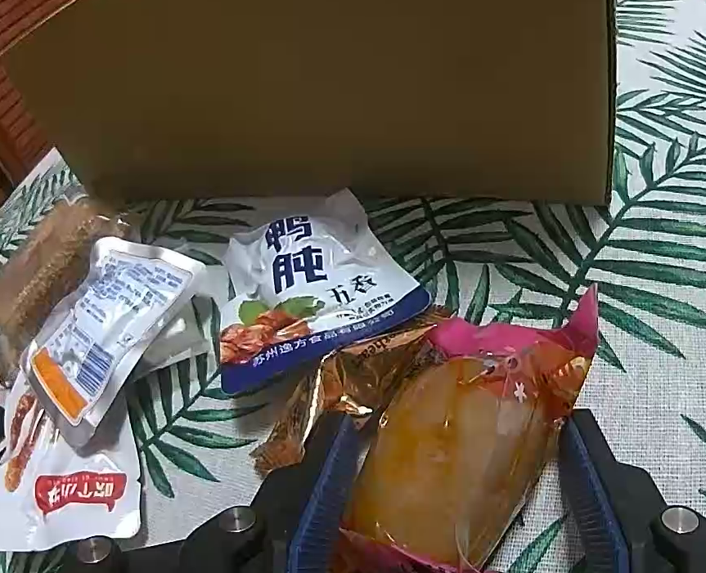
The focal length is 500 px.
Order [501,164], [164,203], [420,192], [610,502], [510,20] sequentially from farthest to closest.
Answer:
[164,203]
[420,192]
[501,164]
[510,20]
[610,502]

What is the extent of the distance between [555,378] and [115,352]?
0.15 meters

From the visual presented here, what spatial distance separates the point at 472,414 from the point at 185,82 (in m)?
0.17

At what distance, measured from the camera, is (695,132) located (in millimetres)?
176

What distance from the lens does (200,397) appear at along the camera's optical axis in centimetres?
17.0

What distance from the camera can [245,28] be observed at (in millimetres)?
158

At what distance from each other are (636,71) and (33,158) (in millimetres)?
923

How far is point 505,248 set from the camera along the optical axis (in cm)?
16.8

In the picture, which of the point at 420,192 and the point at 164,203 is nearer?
the point at 420,192

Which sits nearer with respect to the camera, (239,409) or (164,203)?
(239,409)

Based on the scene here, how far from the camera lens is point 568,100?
136mm

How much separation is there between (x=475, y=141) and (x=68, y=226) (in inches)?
7.17

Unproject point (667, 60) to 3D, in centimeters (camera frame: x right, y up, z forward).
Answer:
(16.8, 13.0, 21.9)

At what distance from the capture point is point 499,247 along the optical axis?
0.554 ft

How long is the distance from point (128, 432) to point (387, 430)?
4.25 inches

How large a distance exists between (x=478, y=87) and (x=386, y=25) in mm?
35

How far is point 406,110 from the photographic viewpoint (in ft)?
0.54

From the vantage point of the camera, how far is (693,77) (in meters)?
0.20

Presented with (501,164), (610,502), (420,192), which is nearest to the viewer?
(610,502)

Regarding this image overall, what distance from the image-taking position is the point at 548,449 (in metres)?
0.11

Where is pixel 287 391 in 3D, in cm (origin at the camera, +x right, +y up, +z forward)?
(-2.2, -3.4, 15.9)

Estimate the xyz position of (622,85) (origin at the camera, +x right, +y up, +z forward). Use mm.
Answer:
(132, 105, 213)
